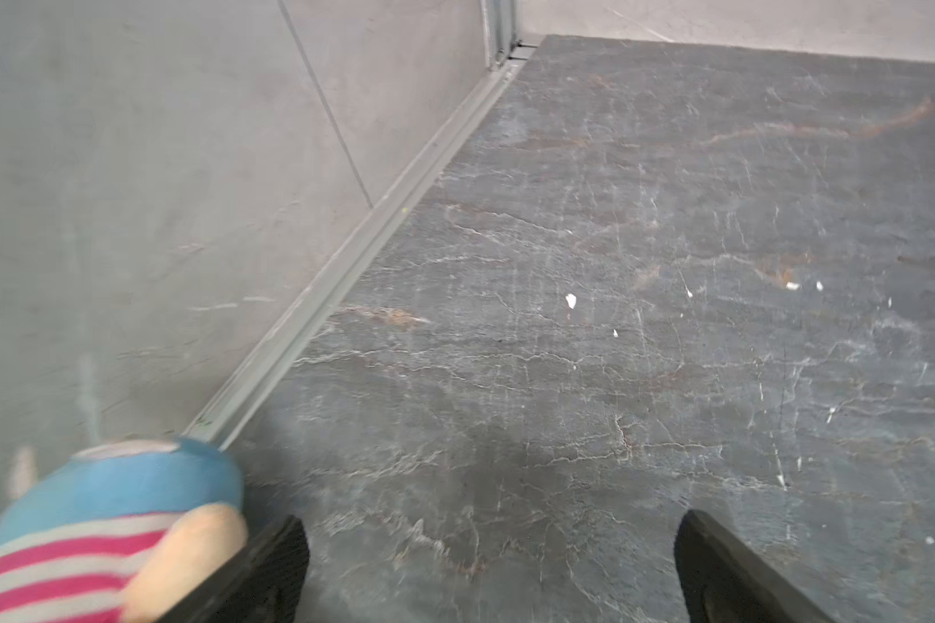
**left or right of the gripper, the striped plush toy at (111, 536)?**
left

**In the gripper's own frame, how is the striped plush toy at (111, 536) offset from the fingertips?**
left 13.1 cm, down 3.4 cm, forward 2.8 cm

